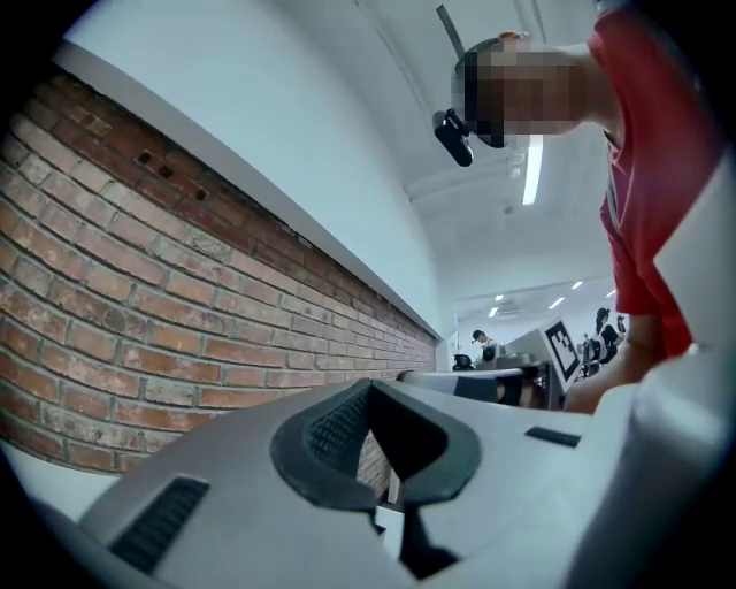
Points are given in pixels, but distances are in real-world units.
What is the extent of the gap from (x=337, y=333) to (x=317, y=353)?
0.458ft

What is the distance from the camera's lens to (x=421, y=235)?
2.191m

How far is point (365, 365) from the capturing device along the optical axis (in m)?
0.884

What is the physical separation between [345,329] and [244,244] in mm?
531

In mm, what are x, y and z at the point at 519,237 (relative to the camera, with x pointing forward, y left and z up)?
(2556, -2797, 1087)

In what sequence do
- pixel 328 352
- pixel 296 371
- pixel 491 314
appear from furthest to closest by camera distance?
1. pixel 491 314
2. pixel 328 352
3. pixel 296 371

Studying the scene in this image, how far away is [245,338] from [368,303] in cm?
69.1

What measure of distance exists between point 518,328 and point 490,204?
3.072 metres

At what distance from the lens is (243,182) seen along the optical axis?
1.178 ft

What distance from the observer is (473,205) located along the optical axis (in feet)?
7.072

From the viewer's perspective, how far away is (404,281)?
118.8 centimetres

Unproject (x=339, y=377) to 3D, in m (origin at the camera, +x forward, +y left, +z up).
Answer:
(0.699, 0.123, -0.351)

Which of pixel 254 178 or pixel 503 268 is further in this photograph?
pixel 503 268

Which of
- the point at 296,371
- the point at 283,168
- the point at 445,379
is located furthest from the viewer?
the point at 296,371

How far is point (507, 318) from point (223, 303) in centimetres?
490.2

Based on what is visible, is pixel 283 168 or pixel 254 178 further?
pixel 283 168

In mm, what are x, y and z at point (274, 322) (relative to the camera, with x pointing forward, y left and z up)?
(486, 284, -81)

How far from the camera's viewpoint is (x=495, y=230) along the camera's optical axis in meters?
2.497

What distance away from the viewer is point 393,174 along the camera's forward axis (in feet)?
4.936

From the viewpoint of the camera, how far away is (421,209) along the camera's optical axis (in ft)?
7.826

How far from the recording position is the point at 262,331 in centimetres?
44.8

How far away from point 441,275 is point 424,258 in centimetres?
129.4

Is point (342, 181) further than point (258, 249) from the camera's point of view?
Yes
